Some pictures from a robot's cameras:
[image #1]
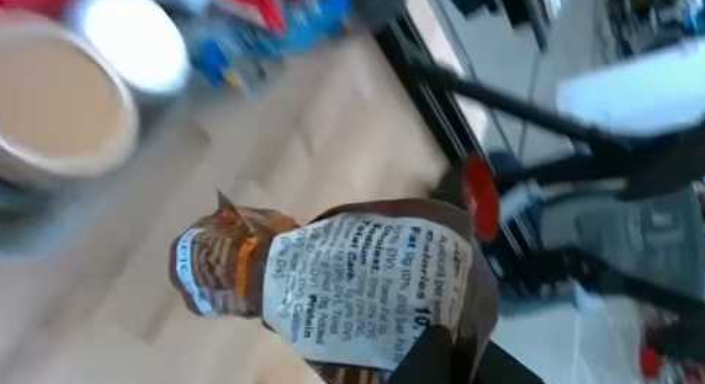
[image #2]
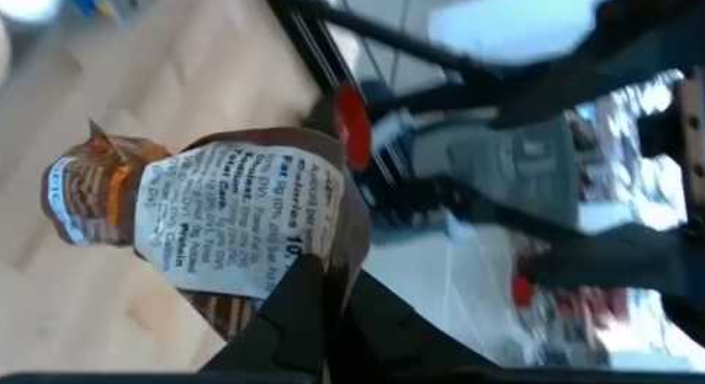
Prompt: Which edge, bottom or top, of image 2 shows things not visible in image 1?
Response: Bottom

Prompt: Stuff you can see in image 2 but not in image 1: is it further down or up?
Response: Down

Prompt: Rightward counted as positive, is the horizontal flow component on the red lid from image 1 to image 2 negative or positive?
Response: Negative

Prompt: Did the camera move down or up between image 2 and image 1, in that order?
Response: Up

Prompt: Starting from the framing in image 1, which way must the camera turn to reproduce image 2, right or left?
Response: Right

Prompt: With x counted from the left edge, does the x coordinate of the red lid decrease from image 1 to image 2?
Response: Yes

